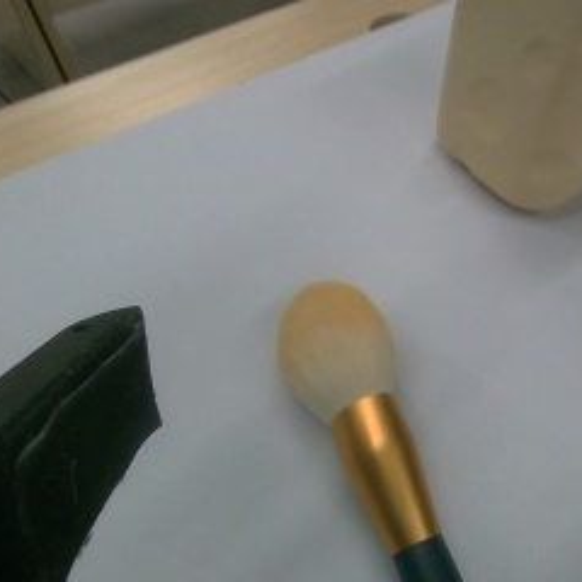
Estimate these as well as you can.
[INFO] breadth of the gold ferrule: 2.2 centimetres
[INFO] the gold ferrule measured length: 4.4 centimetres
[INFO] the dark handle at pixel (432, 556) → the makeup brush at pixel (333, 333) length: 7.4 centimetres
